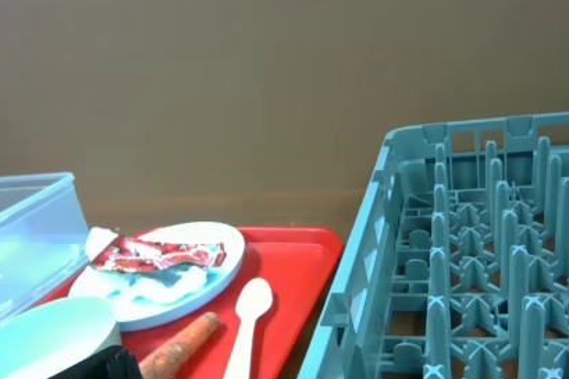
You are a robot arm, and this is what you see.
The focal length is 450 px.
> If you faced the camera, which of your ears, right or left, would be farther from the light blue bowl located at column 49, row 337?
(A) left (B) right
A
> The light blue bowl located at column 49, row 337 would end up on which side, right or left, if the picture were turned through 360°?
(A) left (B) right
A
> With the camera's rightward direction counted as positive, is the sideways correction the gripper needs to line up with the white spoon located at column 256, row 297 positive or negative?
(A) positive (B) negative
B
